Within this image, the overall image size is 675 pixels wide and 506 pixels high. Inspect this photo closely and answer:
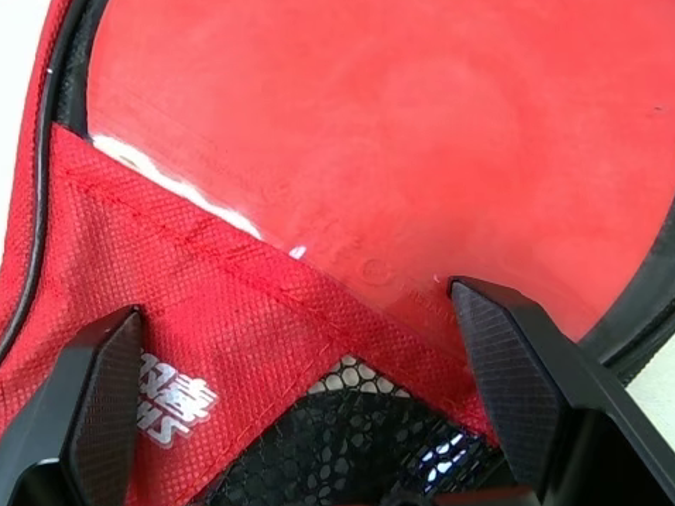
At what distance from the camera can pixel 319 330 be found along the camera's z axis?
0.145 m

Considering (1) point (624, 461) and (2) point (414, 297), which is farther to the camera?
(2) point (414, 297)

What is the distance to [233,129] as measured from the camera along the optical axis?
0.161 m

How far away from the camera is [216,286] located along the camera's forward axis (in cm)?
14.5

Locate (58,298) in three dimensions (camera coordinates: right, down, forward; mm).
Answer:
(-72, 12, 138)

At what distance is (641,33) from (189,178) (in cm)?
14.2

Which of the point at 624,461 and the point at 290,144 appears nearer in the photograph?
the point at 624,461

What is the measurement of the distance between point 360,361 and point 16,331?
0.294ft

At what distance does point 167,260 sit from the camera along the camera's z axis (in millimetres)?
145

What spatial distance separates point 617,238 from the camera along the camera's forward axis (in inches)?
6.49

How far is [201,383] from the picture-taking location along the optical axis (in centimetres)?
13.6

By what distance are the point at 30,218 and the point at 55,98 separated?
0.119ft

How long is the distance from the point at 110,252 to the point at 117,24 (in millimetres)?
69

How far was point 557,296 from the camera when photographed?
0.157 meters

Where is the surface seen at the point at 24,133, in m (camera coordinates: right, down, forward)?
(-0.087, -0.033, 0.149)

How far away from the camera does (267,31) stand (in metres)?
0.165
